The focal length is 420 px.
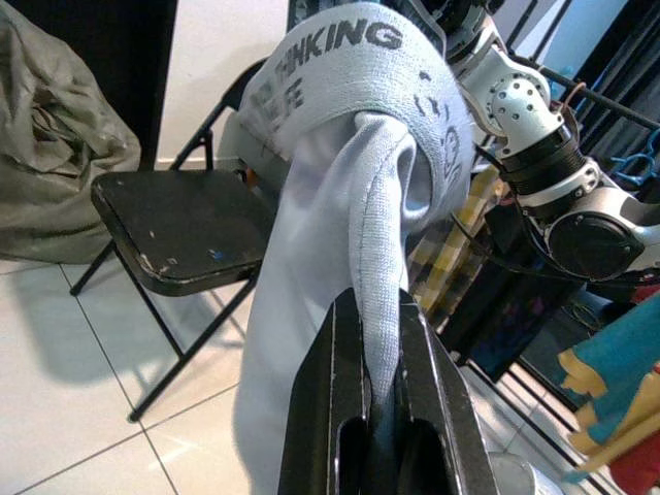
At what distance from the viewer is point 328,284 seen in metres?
0.113

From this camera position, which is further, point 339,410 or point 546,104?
point 546,104

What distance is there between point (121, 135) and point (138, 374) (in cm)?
58.4

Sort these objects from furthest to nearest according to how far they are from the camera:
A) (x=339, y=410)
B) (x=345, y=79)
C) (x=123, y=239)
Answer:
(x=123, y=239)
(x=345, y=79)
(x=339, y=410)

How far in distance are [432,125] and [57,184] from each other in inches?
41.88

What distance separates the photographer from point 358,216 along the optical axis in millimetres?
86

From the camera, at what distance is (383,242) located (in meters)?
0.081

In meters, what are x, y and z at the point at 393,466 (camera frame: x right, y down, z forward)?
(0.010, 0.035, 0.067)

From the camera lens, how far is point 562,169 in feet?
1.159

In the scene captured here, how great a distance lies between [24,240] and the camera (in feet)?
3.253

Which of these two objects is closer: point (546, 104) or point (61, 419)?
point (546, 104)

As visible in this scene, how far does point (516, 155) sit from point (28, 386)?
1.010m

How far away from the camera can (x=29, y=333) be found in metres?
0.928

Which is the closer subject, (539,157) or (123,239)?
(539,157)

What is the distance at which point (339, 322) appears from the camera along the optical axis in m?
0.080

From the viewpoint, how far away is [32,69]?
3.080ft

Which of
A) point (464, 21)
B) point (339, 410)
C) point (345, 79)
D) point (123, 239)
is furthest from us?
point (123, 239)

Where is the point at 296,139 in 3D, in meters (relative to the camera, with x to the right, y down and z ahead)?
(-0.013, -0.036, 0.137)

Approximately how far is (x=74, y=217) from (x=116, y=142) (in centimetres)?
20.8

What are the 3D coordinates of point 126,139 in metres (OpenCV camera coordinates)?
(-0.534, -0.278, 1.060)

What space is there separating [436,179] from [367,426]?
3.50 inches

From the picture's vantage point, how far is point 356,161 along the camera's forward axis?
3.77 inches

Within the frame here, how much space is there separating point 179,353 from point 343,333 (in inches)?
36.26
